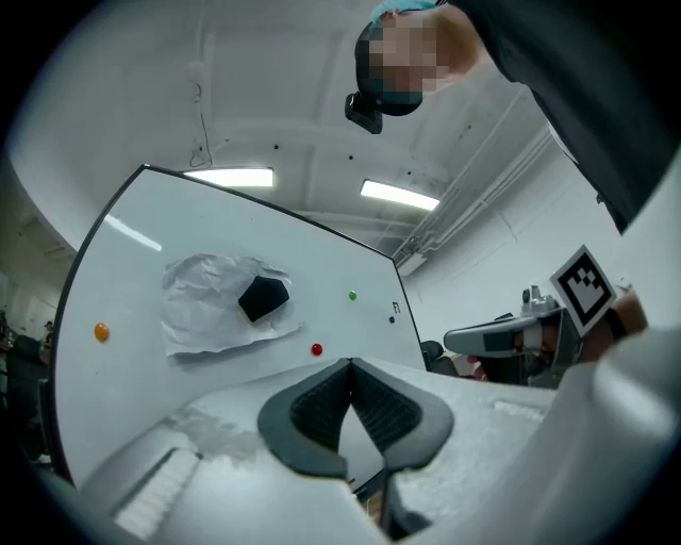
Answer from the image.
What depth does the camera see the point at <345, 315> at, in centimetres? 51
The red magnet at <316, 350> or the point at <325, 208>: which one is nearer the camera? red magnet at <316, 350>
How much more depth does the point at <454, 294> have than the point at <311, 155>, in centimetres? 94
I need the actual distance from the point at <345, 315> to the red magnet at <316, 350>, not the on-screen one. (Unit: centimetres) 16
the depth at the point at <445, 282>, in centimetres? 319
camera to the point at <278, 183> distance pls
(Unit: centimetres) 229
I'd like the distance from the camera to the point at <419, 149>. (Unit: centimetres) 204
